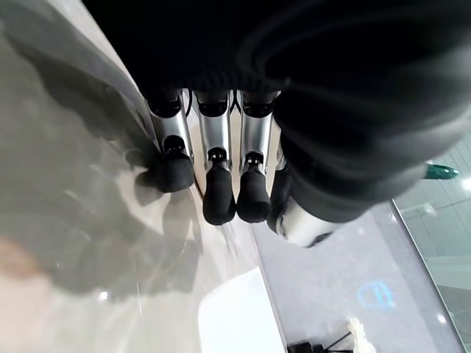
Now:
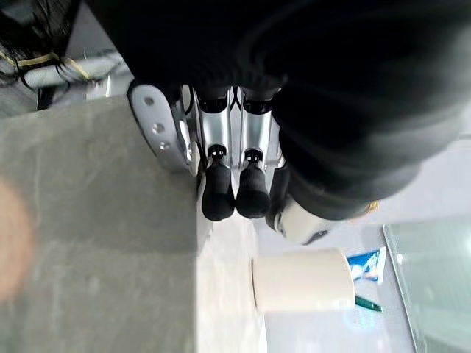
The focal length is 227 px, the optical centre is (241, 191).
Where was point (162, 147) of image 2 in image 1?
moved
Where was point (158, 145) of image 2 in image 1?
moved
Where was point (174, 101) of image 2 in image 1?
on the gripper
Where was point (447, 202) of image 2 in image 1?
hidden
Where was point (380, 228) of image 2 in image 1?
hidden
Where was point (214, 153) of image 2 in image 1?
moved
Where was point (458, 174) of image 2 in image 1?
hidden
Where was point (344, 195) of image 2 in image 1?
on the gripper
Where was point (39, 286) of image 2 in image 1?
out of view
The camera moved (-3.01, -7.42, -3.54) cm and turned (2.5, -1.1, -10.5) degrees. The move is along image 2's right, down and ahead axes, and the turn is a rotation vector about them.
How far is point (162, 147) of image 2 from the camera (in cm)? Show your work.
Match in image 1: it moved, so can't triangulate
Estimated depth ≈ 10.0 cm
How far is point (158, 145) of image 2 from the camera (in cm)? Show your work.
Match in image 1: it moved, so can't triangulate
Estimated depth ≈ 9.8 cm
